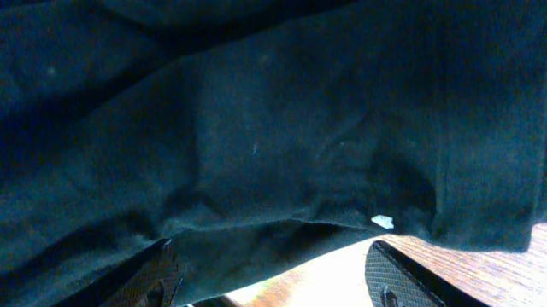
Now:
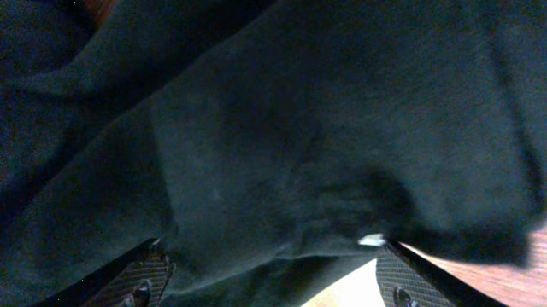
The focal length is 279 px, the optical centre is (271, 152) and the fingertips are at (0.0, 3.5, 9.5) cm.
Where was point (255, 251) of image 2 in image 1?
[277, 207]
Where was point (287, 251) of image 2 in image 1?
[304, 214]
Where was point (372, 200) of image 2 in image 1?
[393, 188]
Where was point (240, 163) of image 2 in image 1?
[286, 127]
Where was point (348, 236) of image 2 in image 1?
[364, 212]
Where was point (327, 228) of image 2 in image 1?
[346, 203]
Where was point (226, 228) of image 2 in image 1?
[255, 182]
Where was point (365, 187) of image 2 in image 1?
[390, 175]
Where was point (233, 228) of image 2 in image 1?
[262, 184]
